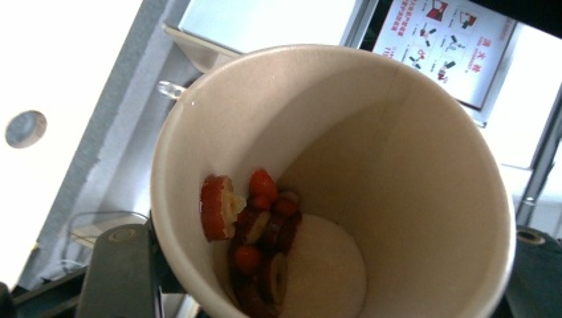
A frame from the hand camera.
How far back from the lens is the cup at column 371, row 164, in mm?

Roughly 121 millimetres.

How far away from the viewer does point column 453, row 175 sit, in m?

Roughly 0.079 metres.

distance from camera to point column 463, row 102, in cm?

Roughly 142.1 centimetres.

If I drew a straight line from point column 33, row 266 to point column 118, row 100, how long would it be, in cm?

Roughly 84.5 centimetres.

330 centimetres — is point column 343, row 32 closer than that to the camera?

Yes.

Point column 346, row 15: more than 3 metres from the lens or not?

No.

